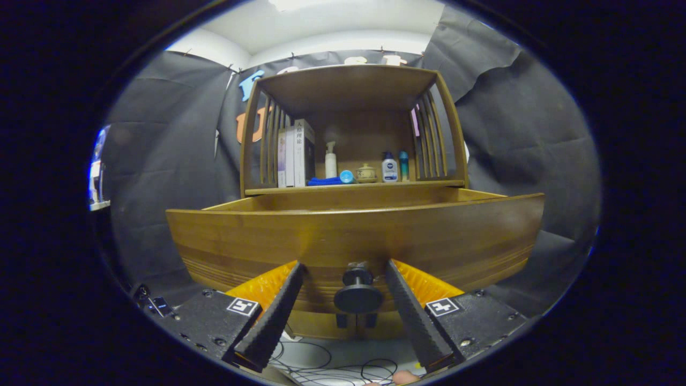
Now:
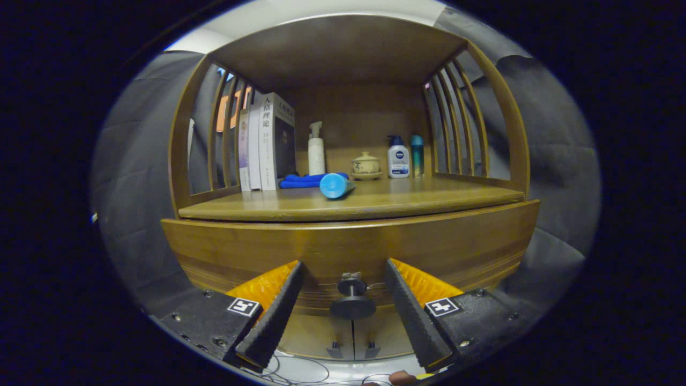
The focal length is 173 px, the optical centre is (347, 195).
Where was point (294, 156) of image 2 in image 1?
[314, 166]
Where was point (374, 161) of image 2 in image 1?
[371, 170]
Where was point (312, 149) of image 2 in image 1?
[328, 161]
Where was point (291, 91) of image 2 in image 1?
[314, 118]
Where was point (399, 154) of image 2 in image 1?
[389, 165]
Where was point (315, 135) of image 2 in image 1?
[330, 151]
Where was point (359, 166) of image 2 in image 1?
[361, 173]
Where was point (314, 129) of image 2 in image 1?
[329, 147]
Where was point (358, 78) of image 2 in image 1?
[361, 108]
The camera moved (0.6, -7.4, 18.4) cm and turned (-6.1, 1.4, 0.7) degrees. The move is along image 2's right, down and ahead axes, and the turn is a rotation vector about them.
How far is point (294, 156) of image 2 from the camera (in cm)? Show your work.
Same point in image 1: (314, 166)
Lens distortion: too large to triangulate
Depth ≈ 49.1 cm
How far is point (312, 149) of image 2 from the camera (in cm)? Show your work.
Same point in image 1: (328, 161)
Lens distortion: too large to triangulate
Depth ≈ 46.1 cm
